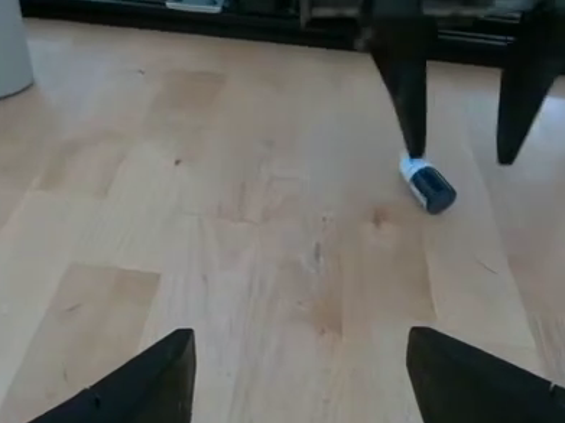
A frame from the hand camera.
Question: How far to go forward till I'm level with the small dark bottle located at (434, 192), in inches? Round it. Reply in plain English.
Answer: The fingertips would draw level with the small dark bottle located at (434, 192) after a forward move of 7 in.

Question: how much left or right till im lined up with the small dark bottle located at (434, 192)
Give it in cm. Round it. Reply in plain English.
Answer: The lateral move that lines the hand up with the small dark bottle located at (434, 192) is 9 cm right.

